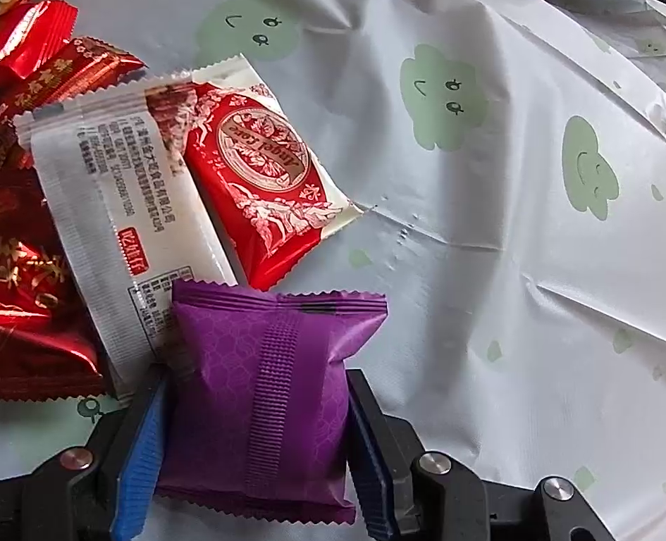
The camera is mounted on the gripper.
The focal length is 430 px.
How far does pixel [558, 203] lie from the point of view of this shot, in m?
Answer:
It's roughly 0.185 meters from the lens.
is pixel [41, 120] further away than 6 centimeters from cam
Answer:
Yes.
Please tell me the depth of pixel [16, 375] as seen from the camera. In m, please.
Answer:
Its depth is about 0.091 meters.
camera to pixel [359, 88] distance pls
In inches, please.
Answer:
6.8 inches from the camera.
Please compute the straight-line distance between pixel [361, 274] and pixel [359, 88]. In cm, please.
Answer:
Approximately 8.3 centimeters.
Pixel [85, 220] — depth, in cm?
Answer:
Somewhere near 9.8 centimeters.
